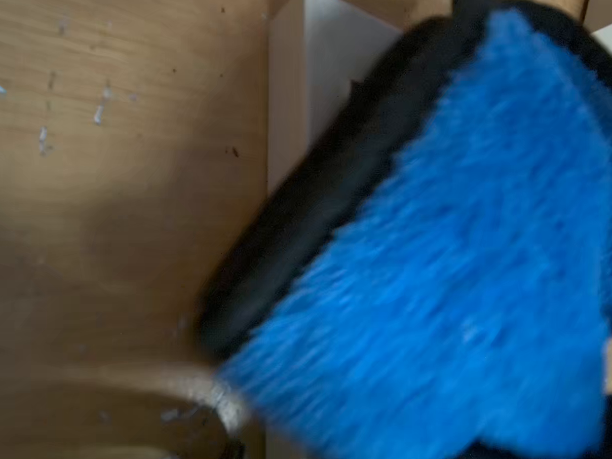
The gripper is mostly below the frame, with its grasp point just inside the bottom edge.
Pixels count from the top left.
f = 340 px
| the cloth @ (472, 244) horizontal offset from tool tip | right: 3.4 cm |
